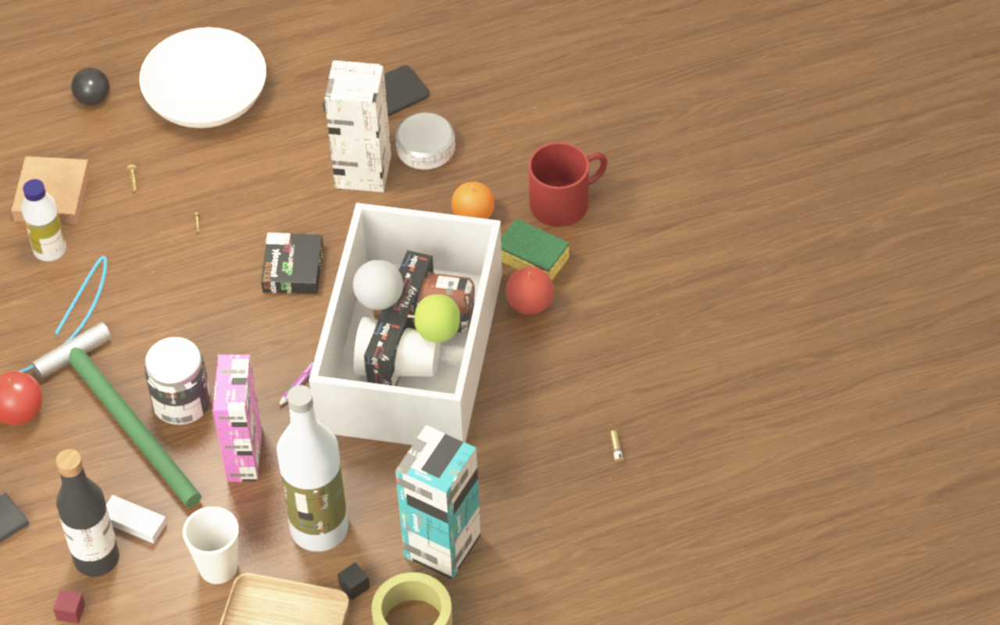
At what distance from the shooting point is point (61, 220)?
362.7 centimetres

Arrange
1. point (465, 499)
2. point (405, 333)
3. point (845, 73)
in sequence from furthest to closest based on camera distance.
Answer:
1. point (845, 73)
2. point (405, 333)
3. point (465, 499)

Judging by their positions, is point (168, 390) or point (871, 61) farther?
point (871, 61)

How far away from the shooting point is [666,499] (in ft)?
10.950

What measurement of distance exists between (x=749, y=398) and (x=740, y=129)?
476mm

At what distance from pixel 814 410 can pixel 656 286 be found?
0.294 metres

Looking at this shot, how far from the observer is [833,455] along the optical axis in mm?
3373

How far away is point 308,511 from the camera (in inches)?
126.92

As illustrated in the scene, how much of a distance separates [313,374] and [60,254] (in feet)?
1.619

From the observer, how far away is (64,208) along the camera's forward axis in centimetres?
361.9

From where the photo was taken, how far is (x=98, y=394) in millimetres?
3433

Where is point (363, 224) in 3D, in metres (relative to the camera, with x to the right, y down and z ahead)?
(-0.188, -0.121, 3.512)

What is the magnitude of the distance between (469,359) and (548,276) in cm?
22.9

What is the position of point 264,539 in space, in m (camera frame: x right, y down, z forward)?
(-0.306, 0.295, 3.314)

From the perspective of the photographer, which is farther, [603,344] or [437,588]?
[603,344]

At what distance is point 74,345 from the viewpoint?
347.4 cm

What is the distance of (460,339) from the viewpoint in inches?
137.58

